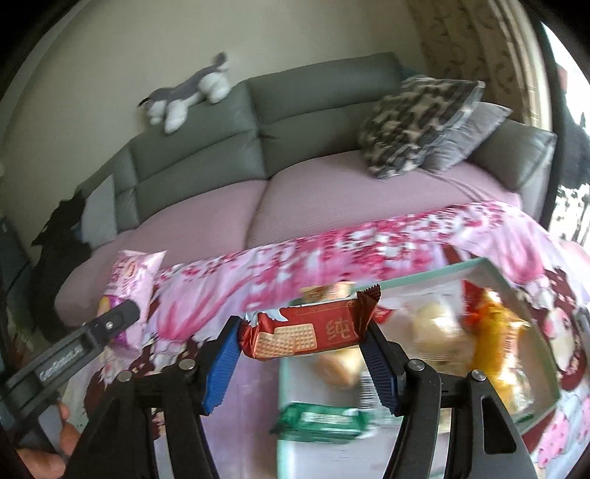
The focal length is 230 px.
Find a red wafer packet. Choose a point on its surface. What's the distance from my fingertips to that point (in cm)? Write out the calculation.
Where the fingertips would meet: pixel (301, 322), depth ≈ 12.9 cm
Red wafer packet: pixel (332, 325), depth ≈ 10.9 cm
Forward = object depth − fingertip depth = 10.9 − 12.9 = -2.0 cm
Right of the fingertips ≈ 1.6 cm
Down from the fingertips ≈ -0.4 cm
Total distance = √(forward² + right² + down²) = √((-2.0)² + 1.6² + (-0.4)²) = 2.6 cm
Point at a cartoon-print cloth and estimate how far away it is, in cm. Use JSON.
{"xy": [195, 296], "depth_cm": 38.1}
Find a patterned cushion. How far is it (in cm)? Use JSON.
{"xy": [408, 123], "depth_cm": 45.1}
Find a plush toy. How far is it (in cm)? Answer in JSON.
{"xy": [210, 83], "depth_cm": 79.0}
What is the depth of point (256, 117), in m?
0.917
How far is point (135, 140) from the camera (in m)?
0.934
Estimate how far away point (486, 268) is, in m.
0.238
